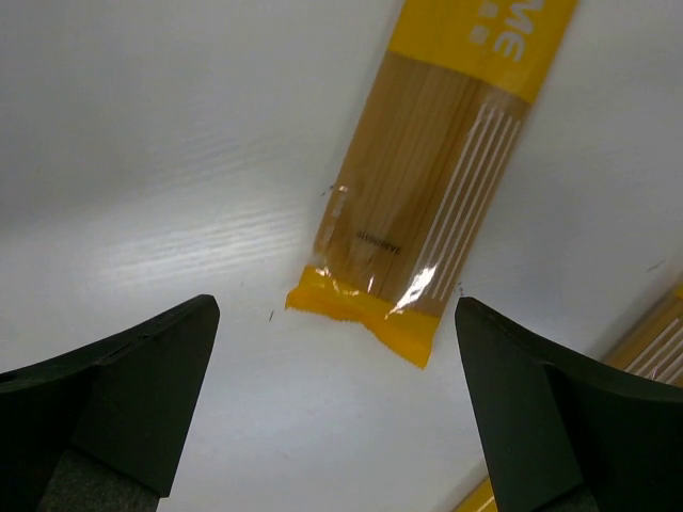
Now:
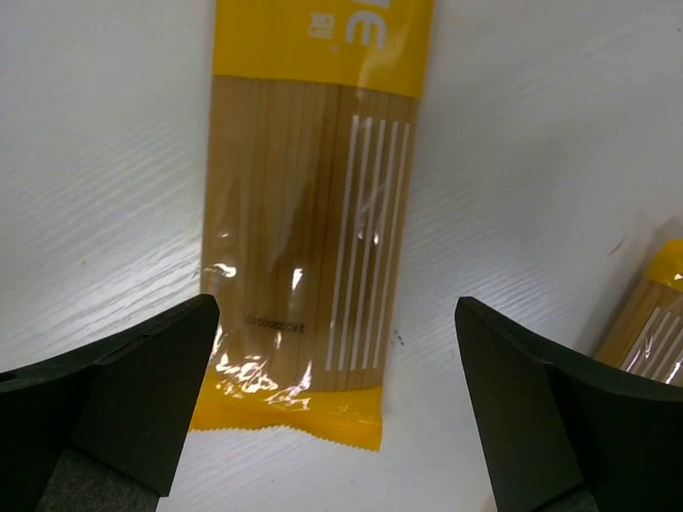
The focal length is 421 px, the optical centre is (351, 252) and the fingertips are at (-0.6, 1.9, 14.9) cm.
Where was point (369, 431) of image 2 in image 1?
[420, 352]
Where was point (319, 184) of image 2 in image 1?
[444, 146]
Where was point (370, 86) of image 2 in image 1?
[500, 86]
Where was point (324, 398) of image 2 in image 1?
[396, 312]
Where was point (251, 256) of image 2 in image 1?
[376, 186]
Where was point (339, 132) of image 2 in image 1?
[468, 114]
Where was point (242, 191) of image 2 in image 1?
[385, 137]
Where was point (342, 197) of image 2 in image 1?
[456, 161]
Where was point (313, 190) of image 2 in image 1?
[438, 150]
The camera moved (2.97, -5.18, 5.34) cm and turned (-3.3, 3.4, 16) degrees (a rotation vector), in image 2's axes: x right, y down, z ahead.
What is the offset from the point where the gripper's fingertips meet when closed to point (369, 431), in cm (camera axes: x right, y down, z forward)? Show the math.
Same point in image 1: (420, 352)
Lens distortion: small
With the camera's turn undone = (420, 352) rotated by (3.3, -3.4, -16) degrees = (415, 307)
Shift in y = 307 - 431 = -124 px
Pixels from centre = 307 - 252 = 55 px
Depth = (focal length * move down - pixels from centre * move ahead) / shift = (421 * (-5.18) - 55 * 5.34) / (-124) = (-2180.78 - 293.7) / (-124) = -2474.48 / (-124) = 20.0 cm
Right of the camera = (x - centre x) * depth / focal length = (369 - 351) * 20.0 / 421 = 0.9 cm
Down from the camera = (y - centre y) * depth / focal length = (431 - 252) * 20.0 / 421 = 8.5 cm
From the fingertips = (right, down, depth) - fingertips = (0.9, 8.5, 20.0) - (-0.6, 1.9, 14.9) = (1.5, 6.6, 5.1) cm
Would the fingertips close on that exact spot? no
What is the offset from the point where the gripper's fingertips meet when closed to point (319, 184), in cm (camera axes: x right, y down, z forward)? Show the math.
Same point in image 1: (444, 146)
Lens distortion: small
With the camera's turn undone = (444, 146) rotated by (3.3, -3.4, -16) degrees = (384, 103)
Shift in y = 103 - 184 = -81 px
Pixels from centre = 103 - 252 = -149 px
Depth = (focal length * move down - pixels from centre * move ahead) / shift = (421 * (-5.18) - (-149) * 5.34) / (-81) = (-2180.78 - (-795.66)) / (-81) = -1385.12 / (-81) = 17.1 cm
Right of the camera = (x - centre x) * depth / focal length = (319 - 351) * 17.1 / 421 = -1.3 cm
Down from the camera = (y - centre y) * depth / focal length = (184 - 252) * 17.1 / 421 = -2.8 cm
From the fingertips = (right, down, depth) - fingertips = (-1.3, -2.8, 17.1) - (-0.6, 1.9, 14.9) = (-0.7, -4.7, 2.2) cm
Would the fingertips close on that exact spot? no
